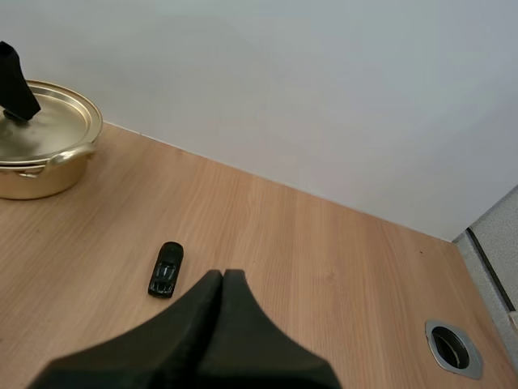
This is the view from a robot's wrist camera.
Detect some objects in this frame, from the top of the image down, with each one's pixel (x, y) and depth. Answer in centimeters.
- gold metal pot: [45, 155], 33.5 cm
- black toy car: [166, 271], 35.0 cm

